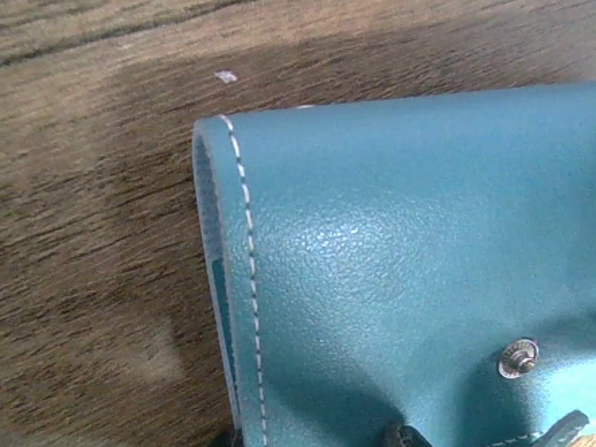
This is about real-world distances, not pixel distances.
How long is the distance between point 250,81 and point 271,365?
0.136ft

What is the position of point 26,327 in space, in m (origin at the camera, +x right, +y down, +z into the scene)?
(-0.038, 0.015, 0.074)

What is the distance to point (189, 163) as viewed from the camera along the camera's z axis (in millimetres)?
79

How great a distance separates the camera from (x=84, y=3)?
0.224 ft

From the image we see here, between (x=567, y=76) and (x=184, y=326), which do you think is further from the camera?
(x=567, y=76)

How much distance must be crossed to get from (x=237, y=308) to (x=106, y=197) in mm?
25

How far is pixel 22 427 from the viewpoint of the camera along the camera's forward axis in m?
0.08

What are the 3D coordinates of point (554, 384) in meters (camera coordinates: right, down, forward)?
(0.050, 0.031, 0.098)

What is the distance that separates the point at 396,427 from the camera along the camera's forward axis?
0.09m

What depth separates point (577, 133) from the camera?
82 mm

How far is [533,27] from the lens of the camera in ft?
0.34

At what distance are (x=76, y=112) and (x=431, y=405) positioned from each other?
72 mm

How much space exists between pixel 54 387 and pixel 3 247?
0.02 m

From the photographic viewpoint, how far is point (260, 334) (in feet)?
0.23

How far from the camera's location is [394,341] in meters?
0.08

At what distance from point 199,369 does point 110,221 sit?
1.14 inches

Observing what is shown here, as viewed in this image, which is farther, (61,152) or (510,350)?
(510,350)

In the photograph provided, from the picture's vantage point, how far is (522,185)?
0.08 metres

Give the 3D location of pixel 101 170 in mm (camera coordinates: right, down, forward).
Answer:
(-27, -7, 74)

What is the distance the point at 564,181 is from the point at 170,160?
0.200ft

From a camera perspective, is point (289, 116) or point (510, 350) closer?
point (289, 116)
